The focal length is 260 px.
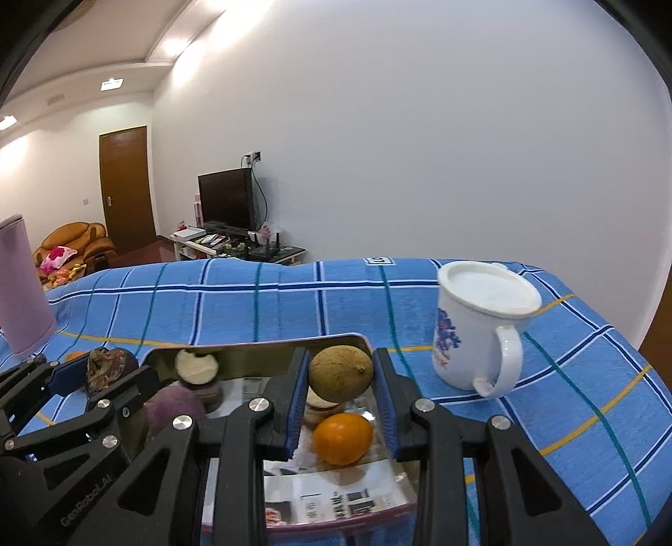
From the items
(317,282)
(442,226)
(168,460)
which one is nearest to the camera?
(168,460)

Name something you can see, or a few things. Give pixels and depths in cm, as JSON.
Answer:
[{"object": "round brown fruit", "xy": [341, 373], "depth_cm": 10.4}, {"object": "cut purple fruit", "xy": [197, 370], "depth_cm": 18.0}, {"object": "white lidded mug", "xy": [482, 328], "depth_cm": 17.3}]

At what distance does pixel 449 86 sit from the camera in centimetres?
77.5

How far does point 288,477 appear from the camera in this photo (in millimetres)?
139

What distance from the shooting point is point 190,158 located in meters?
2.182

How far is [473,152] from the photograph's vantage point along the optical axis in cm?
85.3

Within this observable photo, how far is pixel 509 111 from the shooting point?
2.214 ft

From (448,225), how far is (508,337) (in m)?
1.016

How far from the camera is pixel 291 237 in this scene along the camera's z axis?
1659mm

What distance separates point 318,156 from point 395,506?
149.8 cm

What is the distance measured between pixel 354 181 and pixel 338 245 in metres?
0.377

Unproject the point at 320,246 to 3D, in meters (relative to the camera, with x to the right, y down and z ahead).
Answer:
(-0.113, -0.258, 1.542)

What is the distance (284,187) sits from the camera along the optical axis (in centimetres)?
154.5

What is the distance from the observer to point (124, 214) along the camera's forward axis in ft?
9.732

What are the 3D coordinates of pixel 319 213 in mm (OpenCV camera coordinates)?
(-112, -442, 1456)

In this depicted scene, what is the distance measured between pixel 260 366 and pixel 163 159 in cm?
396.5

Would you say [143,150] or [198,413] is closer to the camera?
[198,413]

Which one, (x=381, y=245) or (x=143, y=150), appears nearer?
(x=381, y=245)
